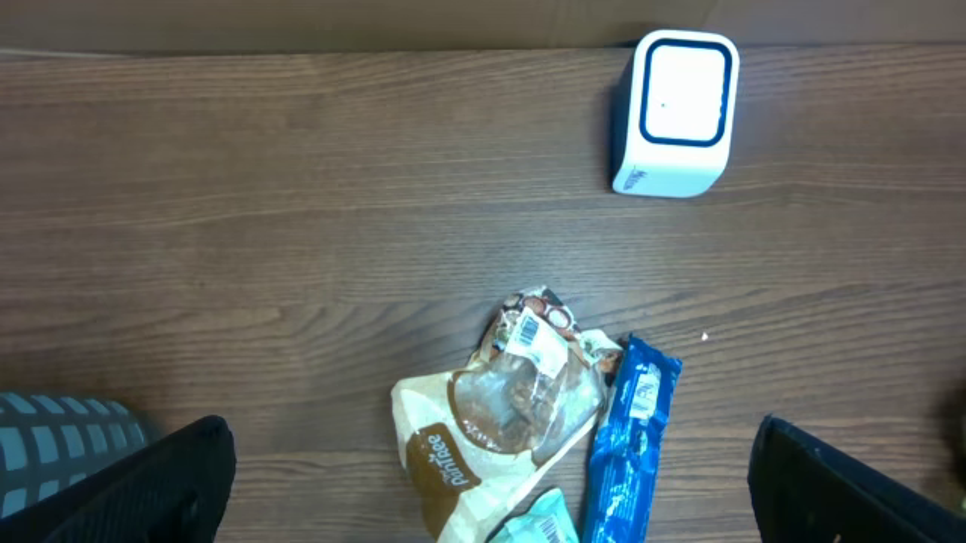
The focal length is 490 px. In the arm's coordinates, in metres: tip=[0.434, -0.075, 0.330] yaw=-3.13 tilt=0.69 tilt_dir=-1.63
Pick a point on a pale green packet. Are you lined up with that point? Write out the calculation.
Pale green packet: at (545, 518)
Going straight down, the gripper lands at: (460, 402)
Error right in the picture ~ 0.070 m
Error up in the picture ~ -0.091 m
Picture right, in the arm's axes = (cos(yaw), sin(yaw)) = (cos(-3.13), sin(-3.13)) = (-1.000, -0.012)
Picture up, in the arm's axes = (-sin(yaw), cos(yaw)) = (0.012, -1.000)
Move = error right * picture right + error up * picture up = 0.070 * (-1.000, -0.012) + (-0.091) * (0.012, -1.000) = (-0.071, 0.090) m
Goal = tip + move = (0.434, -0.075) + (-0.071, 0.090) = (0.363, 0.015) m
Distance to move = sqrt((-0.071)**2 + 0.090**2) = 0.115 m
Lined up (within 0.02 m)? 0.115 >= 0.02, so no
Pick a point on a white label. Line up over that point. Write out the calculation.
White label: at (535, 344)
Going straight down, the gripper lands at: (460, 402)
Error right in the picture ~ 0.060 m
Error up in the picture ~ 0.046 m
Picture right, in the arm's axes = (cos(yaw), sin(yaw)) = (cos(-3.13), sin(-3.13)) = (-1.000, -0.012)
Picture up, in the arm's axes = (-sin(yaw), cos(yaw)) = (0.012, -1.000)
Move = error right * picture right + error up * picture up = 0.060 * (-1.000, -0.012) + 0.046 * (0.012, -1.000) = (-0.059, -0.047) m
Goal = tip + move = (0.434, -0.075) + (-0.059, -0.047) = (0.375, -0.122) m
Distance to move = sqrt((-0.059)**2 + (-0.047)**2) = 0.075 m
Lined up already (within 0.02 m)? 0.075 >= 0.02, so no
